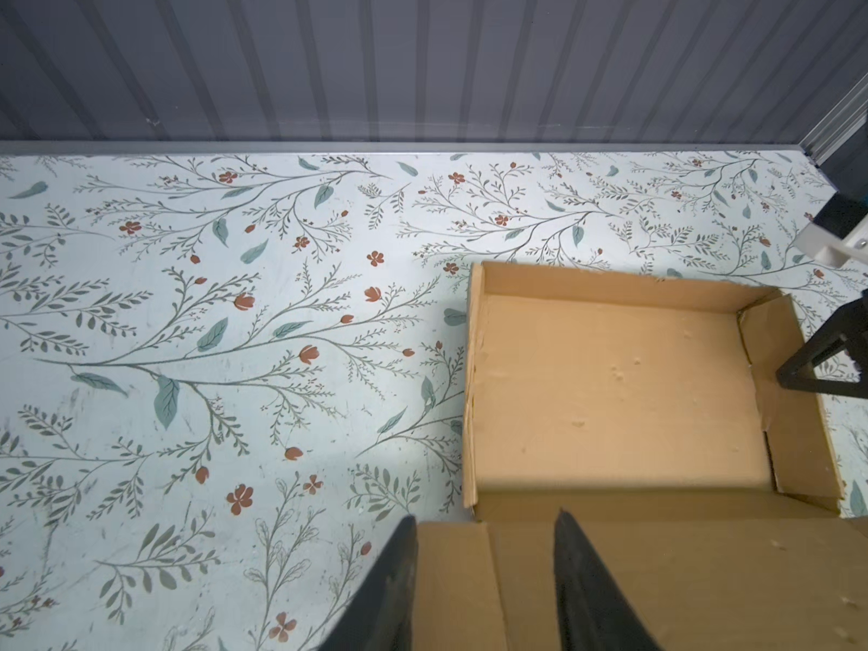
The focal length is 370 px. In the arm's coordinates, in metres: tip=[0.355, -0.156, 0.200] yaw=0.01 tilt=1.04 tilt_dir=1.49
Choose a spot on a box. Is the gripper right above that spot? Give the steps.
Box: pixel (631, 419)
Where the gripper would land: (436, 560)
Error right in the image: about 0.159 m
Error up in the image: about 0.097 m
Image right, in the arm's axes = (cos(yaw), sin(yaw)) = (cos(0.01), sin(0.01)) = (1.000, 0.010)
Image up, in the arm's axes = (-sin(yaw), cos(yaw)) = (-0.010, 1.000)
Move = error right * image right + error up * image up = 0.159 * (1.000, 0.010) + 0.097 * (-0.010, 1.000) = (0.158, 0.099) m
New position = tip + move = (0.355, -0.156) + (0.158, 0.099) = (0.513, -0.057) m
Length of the move = sqrt(0.158^2 + 0.099^2) = 0.186 m
Lined up (within 0.02 m)? 0.186 >= 0.02, so no
